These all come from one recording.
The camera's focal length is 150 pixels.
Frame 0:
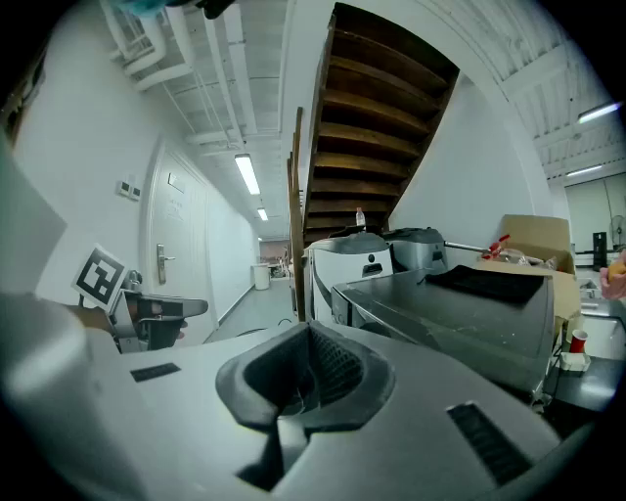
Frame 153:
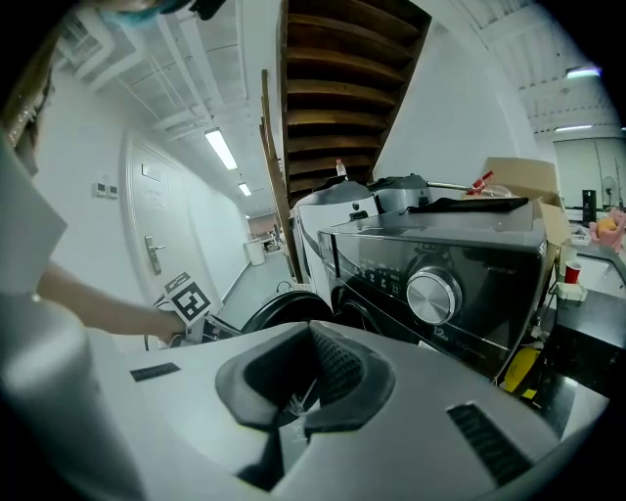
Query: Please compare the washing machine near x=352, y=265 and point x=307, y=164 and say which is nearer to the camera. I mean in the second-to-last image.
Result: the washing machine near x=352, y=265
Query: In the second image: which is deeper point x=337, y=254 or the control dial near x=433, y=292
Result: point x=337, y=254
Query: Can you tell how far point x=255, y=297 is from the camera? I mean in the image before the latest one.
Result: 3.24 metres
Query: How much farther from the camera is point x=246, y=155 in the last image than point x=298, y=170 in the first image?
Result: 0.79 metres
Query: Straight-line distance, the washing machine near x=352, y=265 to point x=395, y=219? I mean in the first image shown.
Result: 1.44 metres
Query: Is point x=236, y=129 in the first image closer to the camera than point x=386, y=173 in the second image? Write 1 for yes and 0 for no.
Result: 1
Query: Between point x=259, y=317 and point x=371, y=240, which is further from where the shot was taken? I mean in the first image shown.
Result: point x=259, y=317
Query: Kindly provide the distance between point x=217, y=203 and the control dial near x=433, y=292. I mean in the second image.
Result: 3.70 metres
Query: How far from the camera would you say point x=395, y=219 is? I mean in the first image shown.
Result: 1.85 metres
